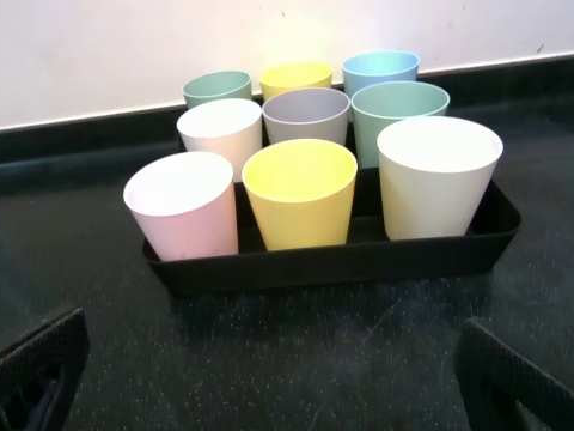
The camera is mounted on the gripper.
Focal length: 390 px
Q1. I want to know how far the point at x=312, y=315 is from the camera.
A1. About 27.7 centimetres.

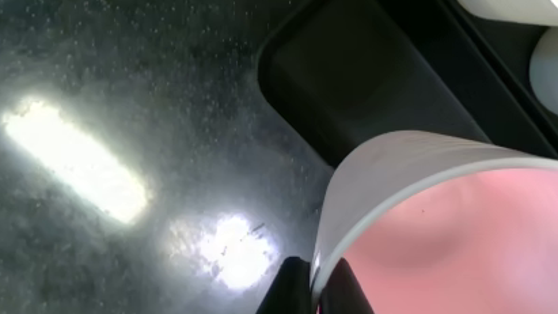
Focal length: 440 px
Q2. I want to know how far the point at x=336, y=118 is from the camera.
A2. About 24.4 centimetres.

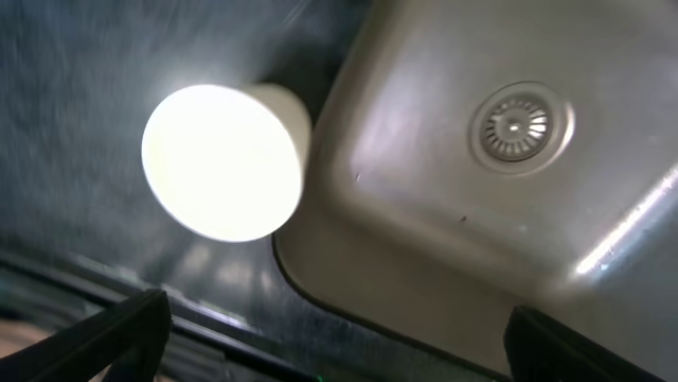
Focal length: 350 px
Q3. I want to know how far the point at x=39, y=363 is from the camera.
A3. About 6.1 centimetres.

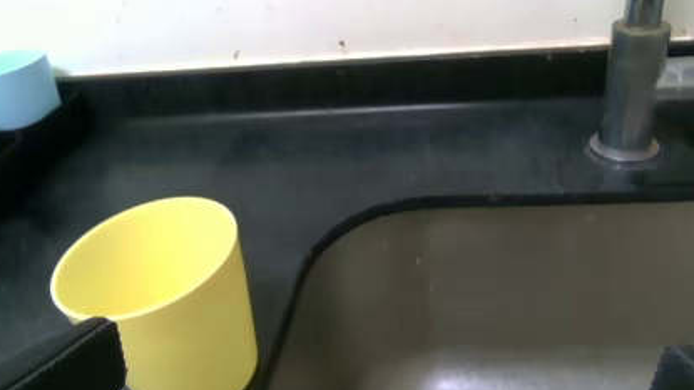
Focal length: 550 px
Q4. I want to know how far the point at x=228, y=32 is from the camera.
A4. About 49.5 centimetres.

